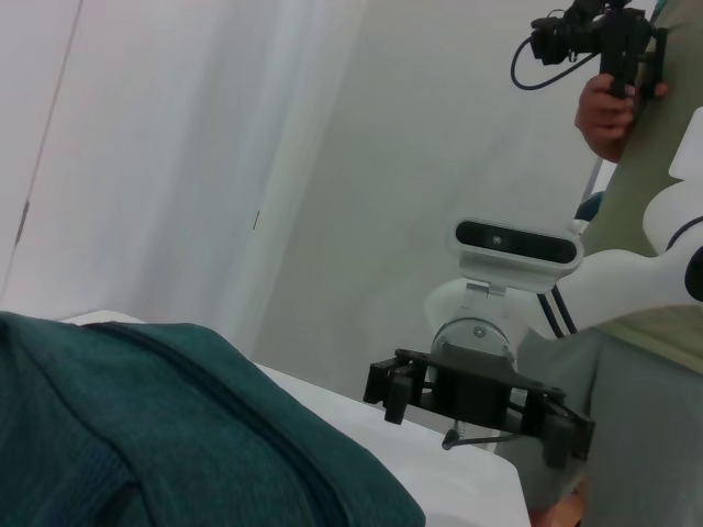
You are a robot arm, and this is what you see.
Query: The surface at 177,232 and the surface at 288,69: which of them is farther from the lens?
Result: the surface at 288,69
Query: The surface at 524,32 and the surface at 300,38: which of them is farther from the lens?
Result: the surface at 524,32
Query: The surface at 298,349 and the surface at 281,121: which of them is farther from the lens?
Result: the surface at 298,349
